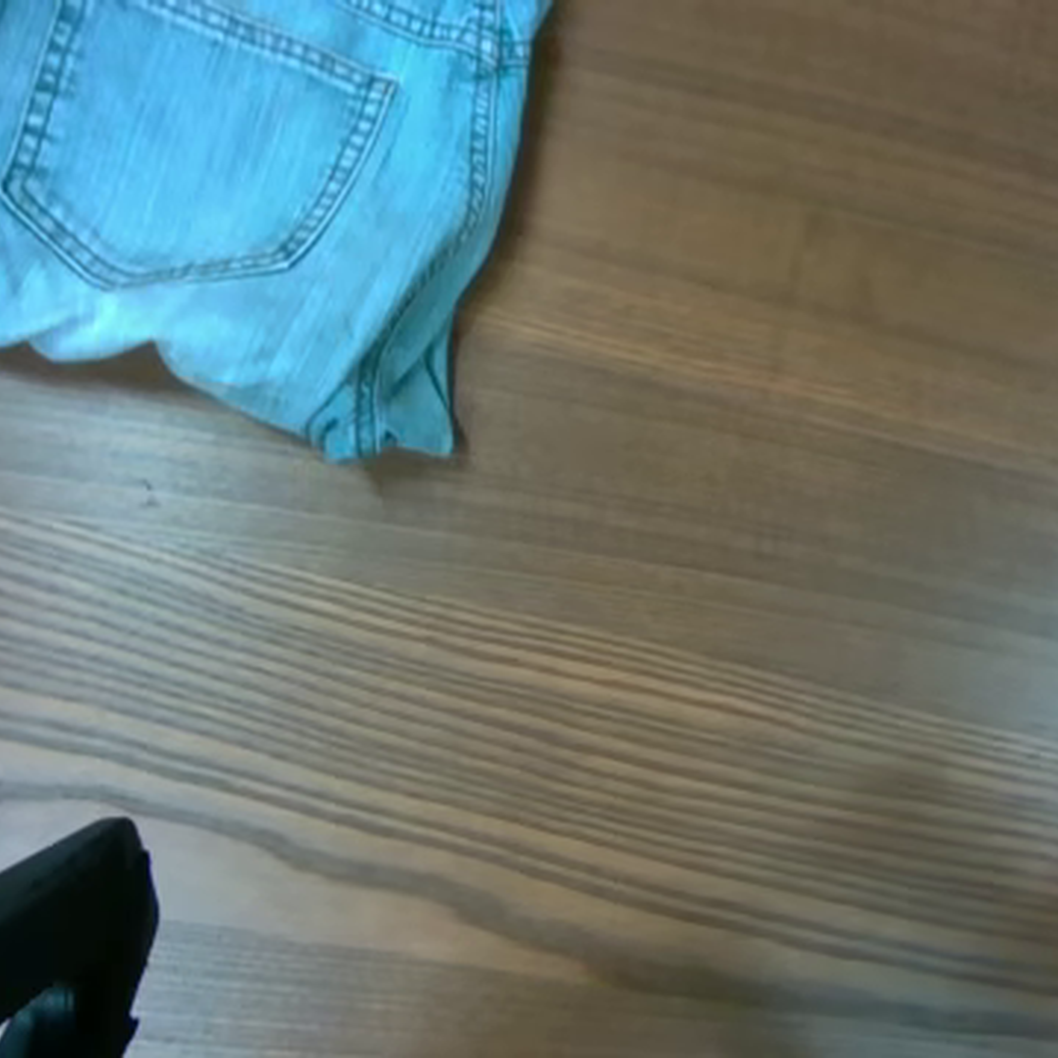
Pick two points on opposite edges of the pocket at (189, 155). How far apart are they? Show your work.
True span ≈ 12.2 cm
Edges: (29, 102), (336, 205)
Apparent span = √((336 − 29)² + (205 − 102)²) = 324 px
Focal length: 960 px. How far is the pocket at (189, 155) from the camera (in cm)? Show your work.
Distance from the camera = focal length × true span ÷ apparent span = 960 × 12.2 ÷ 324 = 36.1 cm
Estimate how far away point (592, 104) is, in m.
0.45
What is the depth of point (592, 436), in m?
0.43
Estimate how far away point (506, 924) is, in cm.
41.1
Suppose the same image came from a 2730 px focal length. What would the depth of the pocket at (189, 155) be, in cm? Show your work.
Distance from the camera = focal length × true span ÷ apparent span = 2730 × 12.2 ÷ 324 = 102.8 cm
